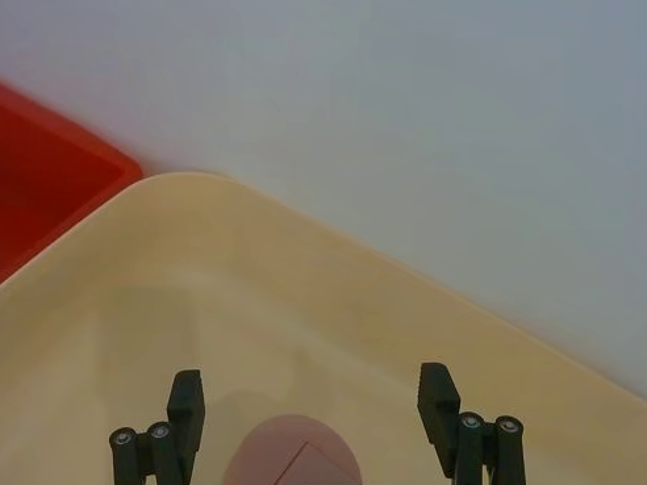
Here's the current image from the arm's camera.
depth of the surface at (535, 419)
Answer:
approximately 30.2 cm
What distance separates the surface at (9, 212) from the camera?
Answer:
approximately 30.0 cm
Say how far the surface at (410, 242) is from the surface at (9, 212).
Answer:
approximately 23.7 cm
